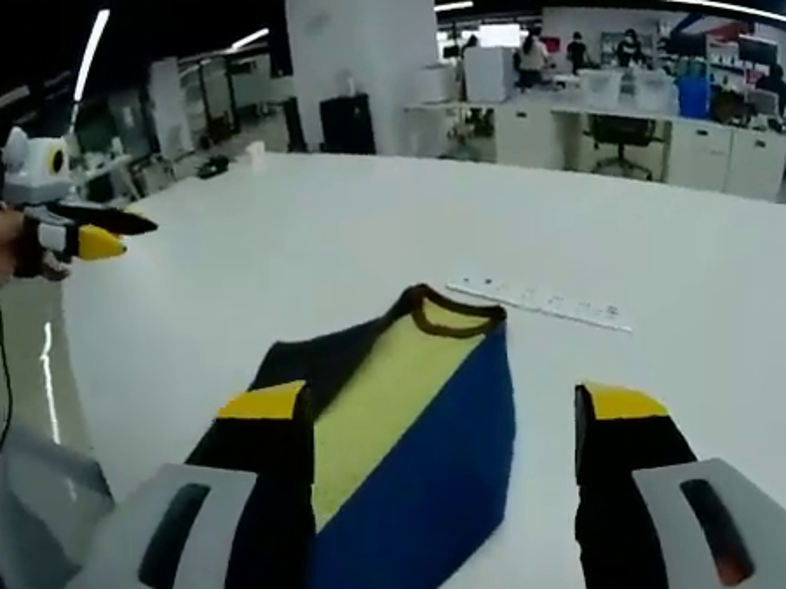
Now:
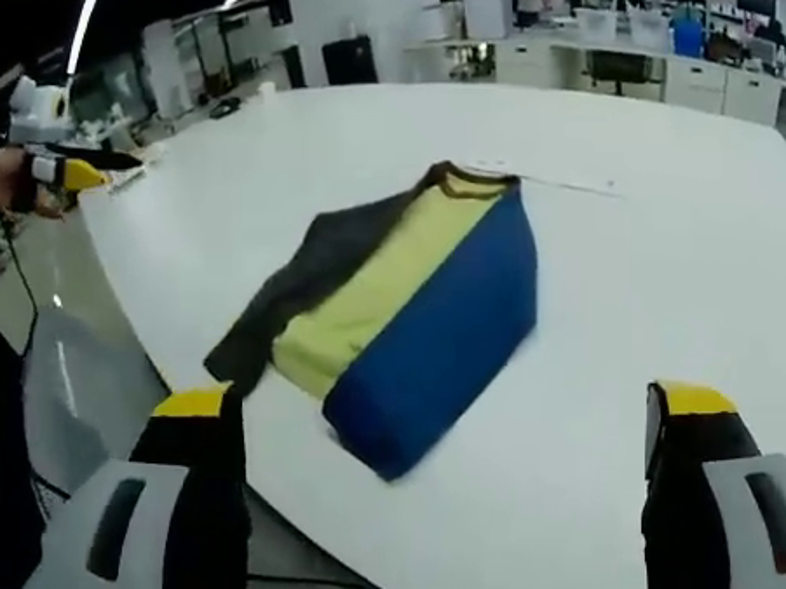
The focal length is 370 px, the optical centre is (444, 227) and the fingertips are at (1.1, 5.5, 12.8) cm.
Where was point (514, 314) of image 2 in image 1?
[483, 507]
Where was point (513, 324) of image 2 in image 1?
[480, 519]
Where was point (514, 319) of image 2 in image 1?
[482, 513]
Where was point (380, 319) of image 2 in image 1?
[339, 492]
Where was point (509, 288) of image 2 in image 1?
[480, 470]
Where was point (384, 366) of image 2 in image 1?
[338, 550]
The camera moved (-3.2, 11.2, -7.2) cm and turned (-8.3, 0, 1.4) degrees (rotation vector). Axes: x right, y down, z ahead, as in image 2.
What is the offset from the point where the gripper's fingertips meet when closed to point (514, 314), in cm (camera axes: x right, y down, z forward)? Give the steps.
Match in image 1: (483, 507)
Lens distortion: too large to triangulate
Depth by eye ≈ 34.7 cm
Right of the camera ≈ 6.9 cm
Down from the camera ≈ 8.5 cm
From the fingertips = (right, down, depth) - fingertips = (6.9, 8.5, 34.7) - (1.1, 5.5, 12.8) = (5.8, 3.0, 21.9) cm
Would closing now pinch that exact spot? no
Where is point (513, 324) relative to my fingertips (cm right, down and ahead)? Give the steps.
Match in image 1: (480, 519)
Lens distortion: too large to triangulate
Depth by eye ≈ 33.9 cm
Right of the camera ≈ 6.6 cm
Down from the camera ≈ 9.3 cm
From the fingertips = (right, down, depth) - fingertips = (6.6, 9.3, 33.9) - (1.1, 5.5, 12.8) = (5.5, 3.8, 21.1) cm
Would closing now pinch that exact spot? no
